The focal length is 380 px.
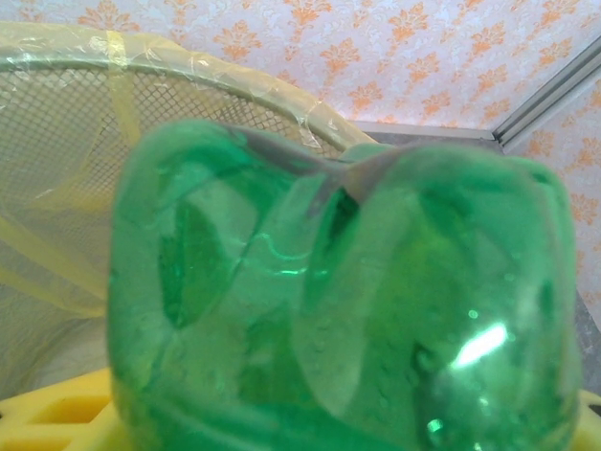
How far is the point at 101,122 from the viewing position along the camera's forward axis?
16.1 centimetres

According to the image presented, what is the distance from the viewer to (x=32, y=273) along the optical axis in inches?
8.46

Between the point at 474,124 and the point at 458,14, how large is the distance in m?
0.28

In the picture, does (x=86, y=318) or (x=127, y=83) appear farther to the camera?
(x=86, y=318)

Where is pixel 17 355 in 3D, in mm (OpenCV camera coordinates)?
(-210, 97, 274)

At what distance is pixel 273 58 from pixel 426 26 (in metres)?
0.21

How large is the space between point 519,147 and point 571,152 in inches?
4.00

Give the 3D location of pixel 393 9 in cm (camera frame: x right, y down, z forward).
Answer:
(11.6, -27.0, 46.8)

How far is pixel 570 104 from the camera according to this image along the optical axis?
2.151 ft

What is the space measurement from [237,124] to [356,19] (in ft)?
1.23

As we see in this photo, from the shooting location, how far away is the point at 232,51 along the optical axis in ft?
1.54

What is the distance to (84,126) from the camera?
0.16 m

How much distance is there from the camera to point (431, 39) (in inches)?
20.64

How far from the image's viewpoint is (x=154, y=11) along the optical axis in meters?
0.40

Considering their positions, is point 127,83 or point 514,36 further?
point 514,36

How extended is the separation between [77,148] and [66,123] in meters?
0.01

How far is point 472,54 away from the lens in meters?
0.57

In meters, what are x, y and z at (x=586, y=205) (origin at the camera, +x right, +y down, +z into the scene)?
(0.487, -0.034, 0.642)

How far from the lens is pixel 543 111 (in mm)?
683

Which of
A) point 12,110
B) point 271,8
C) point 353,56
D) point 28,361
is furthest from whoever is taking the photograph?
point 353,56

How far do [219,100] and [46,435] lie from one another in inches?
5.49

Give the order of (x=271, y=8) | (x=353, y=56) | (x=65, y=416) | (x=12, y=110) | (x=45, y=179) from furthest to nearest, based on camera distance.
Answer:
1. (x=353, y=56)
2. (x=271, y=8)
3. (x=45, y=179)
4. (x=12, y=110)
5. (x=65, y=416)

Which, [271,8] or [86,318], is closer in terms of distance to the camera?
[86,318]
